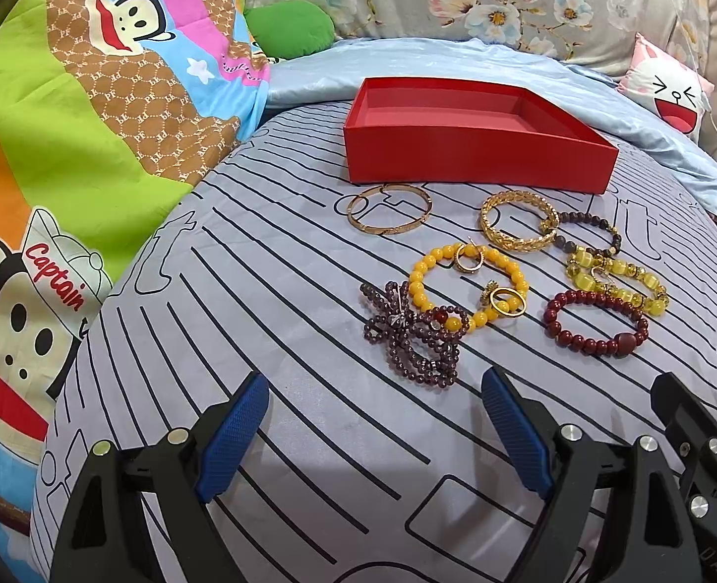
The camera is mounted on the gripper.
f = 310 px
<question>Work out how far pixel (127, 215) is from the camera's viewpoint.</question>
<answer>24.3 cm</answer>
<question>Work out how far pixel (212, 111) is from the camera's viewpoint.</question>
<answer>37.2 cm</answer>
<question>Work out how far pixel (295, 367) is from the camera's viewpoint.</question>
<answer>14.0 cm</answer>
